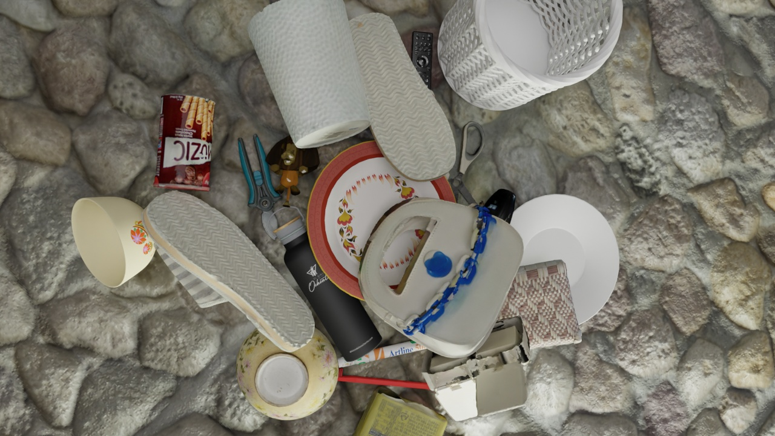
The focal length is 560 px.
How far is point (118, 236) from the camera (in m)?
0.685
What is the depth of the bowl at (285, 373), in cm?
76.3
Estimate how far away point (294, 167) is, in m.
0.733
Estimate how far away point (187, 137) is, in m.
0.702
